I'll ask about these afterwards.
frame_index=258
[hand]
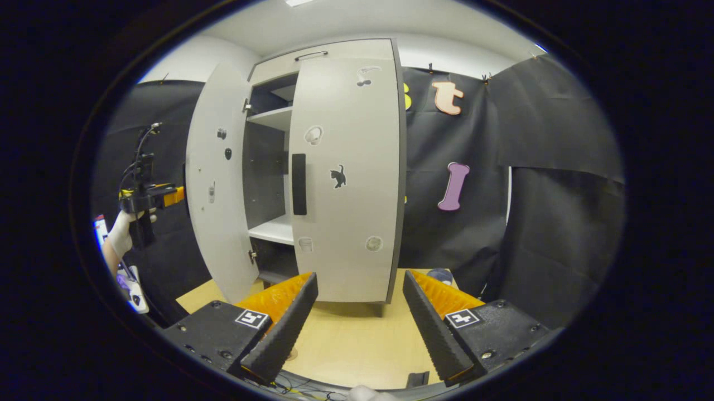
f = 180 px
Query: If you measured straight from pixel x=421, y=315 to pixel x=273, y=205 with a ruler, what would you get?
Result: 0.701 m.
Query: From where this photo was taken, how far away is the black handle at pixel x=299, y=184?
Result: 0.374 m.
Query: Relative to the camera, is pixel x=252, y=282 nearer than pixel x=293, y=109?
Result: No.
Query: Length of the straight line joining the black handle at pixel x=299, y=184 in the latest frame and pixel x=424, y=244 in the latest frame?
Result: 0.831 m.
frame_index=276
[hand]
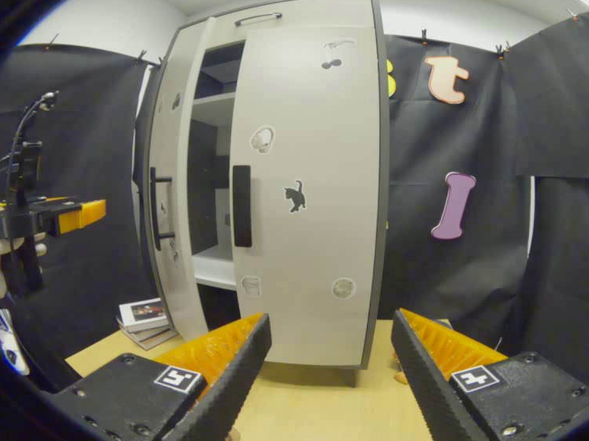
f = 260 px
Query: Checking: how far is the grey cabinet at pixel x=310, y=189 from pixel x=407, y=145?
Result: 0.651 m.
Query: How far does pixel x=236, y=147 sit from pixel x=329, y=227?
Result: 0.217 m.
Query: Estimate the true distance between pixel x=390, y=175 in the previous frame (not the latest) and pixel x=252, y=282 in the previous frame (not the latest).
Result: 0.627 m.
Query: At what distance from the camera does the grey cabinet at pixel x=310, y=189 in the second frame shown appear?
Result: 0.392 m.
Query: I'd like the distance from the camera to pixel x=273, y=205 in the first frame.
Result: 0.669 m.
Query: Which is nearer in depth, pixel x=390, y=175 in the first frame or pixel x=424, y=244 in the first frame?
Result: Pixel x=390, y=175 in the first frame.
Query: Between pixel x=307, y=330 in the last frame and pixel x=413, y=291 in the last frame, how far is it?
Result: 0.658 m.
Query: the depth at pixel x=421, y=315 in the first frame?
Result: 0.088 m.
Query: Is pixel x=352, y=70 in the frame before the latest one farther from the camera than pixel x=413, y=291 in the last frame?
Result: No.
